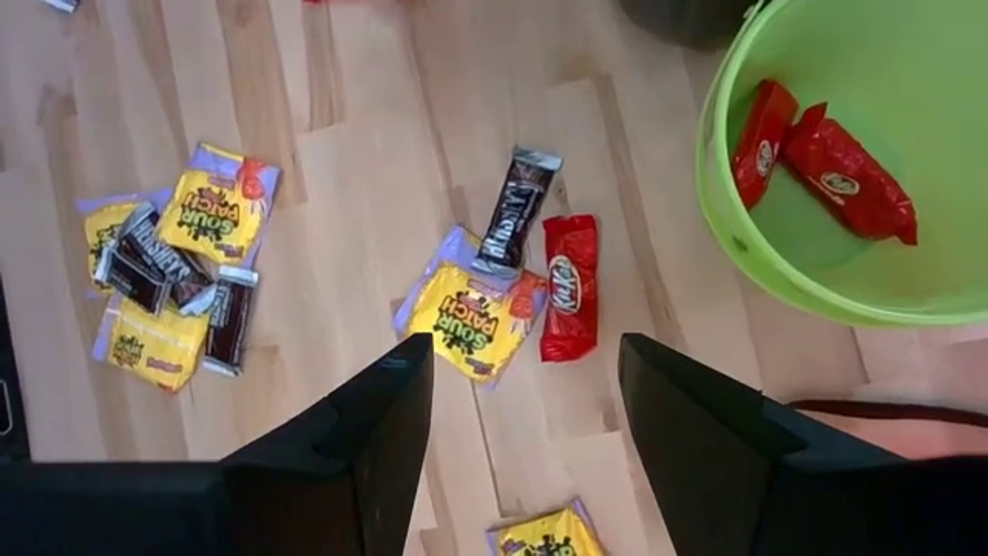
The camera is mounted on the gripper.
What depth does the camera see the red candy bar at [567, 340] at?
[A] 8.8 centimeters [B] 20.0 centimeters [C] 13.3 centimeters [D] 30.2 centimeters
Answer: D
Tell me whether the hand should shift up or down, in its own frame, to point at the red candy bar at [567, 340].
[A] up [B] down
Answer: B
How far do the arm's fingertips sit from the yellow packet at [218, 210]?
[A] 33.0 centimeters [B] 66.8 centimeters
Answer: A
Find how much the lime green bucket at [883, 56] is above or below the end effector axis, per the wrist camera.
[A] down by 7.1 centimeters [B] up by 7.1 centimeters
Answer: B
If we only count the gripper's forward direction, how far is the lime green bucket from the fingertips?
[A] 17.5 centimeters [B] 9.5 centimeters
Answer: A
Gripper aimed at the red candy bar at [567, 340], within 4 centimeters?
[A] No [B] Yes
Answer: A
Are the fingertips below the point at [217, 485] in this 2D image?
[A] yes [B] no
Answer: B
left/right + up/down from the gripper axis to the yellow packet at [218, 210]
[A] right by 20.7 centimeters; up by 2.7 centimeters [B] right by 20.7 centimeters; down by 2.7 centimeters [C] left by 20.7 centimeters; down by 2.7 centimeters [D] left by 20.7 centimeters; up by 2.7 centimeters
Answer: C
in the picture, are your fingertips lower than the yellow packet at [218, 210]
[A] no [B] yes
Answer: B
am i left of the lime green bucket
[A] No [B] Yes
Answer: B
